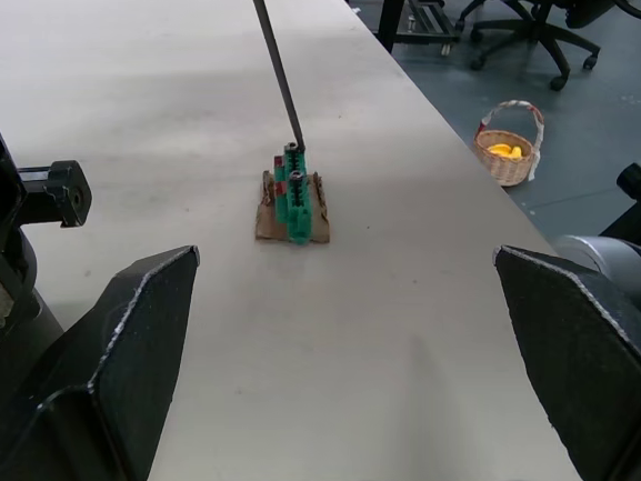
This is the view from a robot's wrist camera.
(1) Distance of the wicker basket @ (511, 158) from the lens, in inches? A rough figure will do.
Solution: 50 inches
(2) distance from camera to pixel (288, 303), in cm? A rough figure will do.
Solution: 14 centimeters
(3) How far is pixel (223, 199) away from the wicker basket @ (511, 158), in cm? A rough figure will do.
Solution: 125 centimeters
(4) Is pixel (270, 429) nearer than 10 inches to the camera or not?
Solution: yes
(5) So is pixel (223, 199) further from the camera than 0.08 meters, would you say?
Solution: yes
